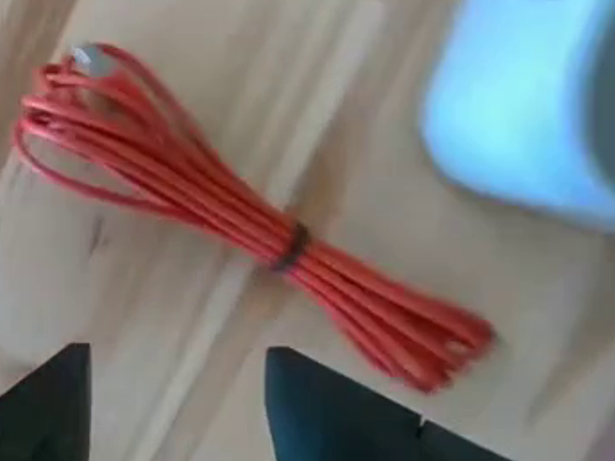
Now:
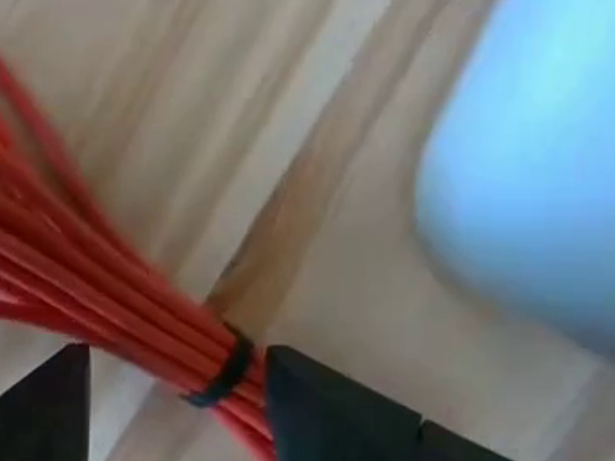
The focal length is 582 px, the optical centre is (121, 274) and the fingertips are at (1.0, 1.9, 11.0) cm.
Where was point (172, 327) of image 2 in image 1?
[259, 220]
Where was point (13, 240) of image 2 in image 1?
[164, 162]
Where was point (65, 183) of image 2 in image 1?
[190, 131]
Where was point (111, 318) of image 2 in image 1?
[221, 214]
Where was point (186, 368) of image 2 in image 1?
[267, 247]
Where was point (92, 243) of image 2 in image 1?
[209, 161]
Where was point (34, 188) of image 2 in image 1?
[170, 135]
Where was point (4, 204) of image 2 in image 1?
[158, 141]
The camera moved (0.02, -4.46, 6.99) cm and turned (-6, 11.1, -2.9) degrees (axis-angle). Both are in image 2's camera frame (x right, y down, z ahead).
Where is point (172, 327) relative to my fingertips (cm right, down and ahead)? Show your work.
Same point in image 1: (259, 220)
Lens distortion: small
Without the rotation = (259, 220) rotated by (6, -11.1, 2.9) degrees = (149, 164)
Shift in y = 164 − 327 = -163 px
Pixels from centre = 164 − 274 = -110 px
Depth = (focal length × move down − pixels from centre × move ahead) ÷ shift = (582 × (-4.46) − (-110) × 6.99) ÷ (-163) = (-2595.72 − (-768.9)) ÷ (-163) = -1826.82 ÷ (-163) = 11.2 cm
Right of the camera = (x − centre x) × depth ÷ focal length = (172 − 121) × 11.2 ÷ 582 = 1.0 cm
Down from the camera = (y − centre y) × depth ÷ focal length = (327 − 274) × 11.2 ÷ 582 = 1.0 cm
From the fingertips = (right, down, depth) − fingertips = (1.0, 1.0, 11.2) − (1.0, 1.9, 11.0) = (0.0, -0.9, 0.2) cm
Between the fingers? maybe
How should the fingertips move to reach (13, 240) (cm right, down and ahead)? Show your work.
Same point in image 1: (164, 162)
Lens distortion: small
Without the rotation = (164, 162) rotated by (6, -11.1, 2.9) degrees = (58, 96)
Shift in y = 96 − 240 = -144 px
Pixels from centre = 96 − 274 = -178 px
Depth = (focal length × move down − pixels from centre × move ahead) ÷ shift = (582 × (-4.46) − (-178) × 6.99) ÷ (-144) = (-2595.72 − (-1244.22)) ÷ (-144) = -1351.5 ÷ (-144) = 9.4 cm
Right of the camera = (x − centre x) × depth ÷ focal length = (13 − 121) × 9.4 ÷ 582 = -1.7 cm
Down from the camera = (y − centre y) × depth ÷ focal length = (240 − 274) × 9.4 ÷ 582 = -0.5 cm
From the fingertips = (right, down, depth) − fingertips = (-1.7, -0.5, 9.4) − (1.0, 1.9, 11.0) = (-2.7, -2.4, -1.6) cm
Between the fingers? no
